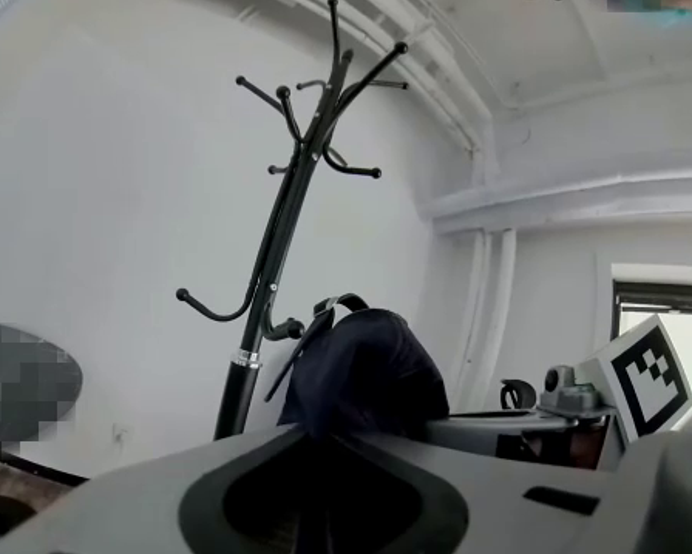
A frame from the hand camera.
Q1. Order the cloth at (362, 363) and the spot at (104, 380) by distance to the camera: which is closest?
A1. cloth at (362, 363)

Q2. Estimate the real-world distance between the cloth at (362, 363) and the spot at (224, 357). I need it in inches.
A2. 37.3

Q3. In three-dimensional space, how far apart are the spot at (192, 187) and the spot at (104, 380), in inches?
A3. 33.8

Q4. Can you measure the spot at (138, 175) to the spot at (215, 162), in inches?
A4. 12.8

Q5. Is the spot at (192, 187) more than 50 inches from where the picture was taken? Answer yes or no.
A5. No.

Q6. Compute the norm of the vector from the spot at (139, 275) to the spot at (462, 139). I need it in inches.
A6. 91.3

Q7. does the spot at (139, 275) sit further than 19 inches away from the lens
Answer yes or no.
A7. Yes.

